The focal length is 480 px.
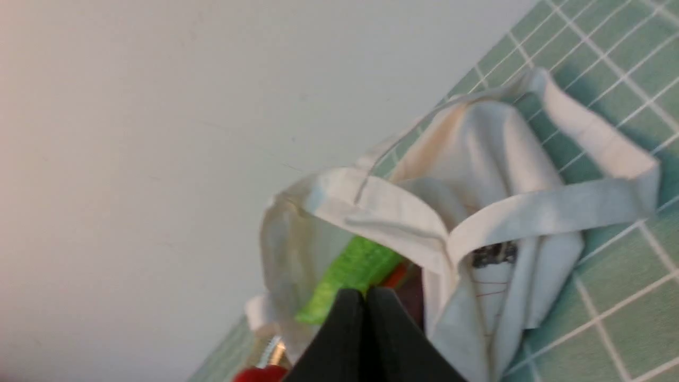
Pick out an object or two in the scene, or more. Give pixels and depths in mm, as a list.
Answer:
- bag [478, 159]: 374 mm
- cucumber [350, 274]: 395 mm

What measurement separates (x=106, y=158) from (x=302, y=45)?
0.953 feet

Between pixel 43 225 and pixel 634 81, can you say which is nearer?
pixel 634 81

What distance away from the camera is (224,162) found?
1.988 ft

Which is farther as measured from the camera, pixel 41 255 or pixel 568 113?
pixel 41 255

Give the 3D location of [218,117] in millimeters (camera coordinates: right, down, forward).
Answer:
(-142, -92, 568)

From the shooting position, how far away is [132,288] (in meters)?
0.748

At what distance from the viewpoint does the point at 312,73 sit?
533 mm

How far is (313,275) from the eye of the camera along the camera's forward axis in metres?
0.419

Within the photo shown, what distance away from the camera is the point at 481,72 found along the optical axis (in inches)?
20.36

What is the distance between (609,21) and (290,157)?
36.1cm

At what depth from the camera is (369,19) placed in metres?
0.496

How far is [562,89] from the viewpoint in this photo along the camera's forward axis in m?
0.403

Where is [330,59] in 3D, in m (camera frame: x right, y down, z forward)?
(-0.010, -0.148, 0.523)

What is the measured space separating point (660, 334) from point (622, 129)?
0.484ft

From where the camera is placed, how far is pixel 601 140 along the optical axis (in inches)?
13.09

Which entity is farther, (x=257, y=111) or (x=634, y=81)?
(x=257, y=111)

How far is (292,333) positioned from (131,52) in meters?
0.348
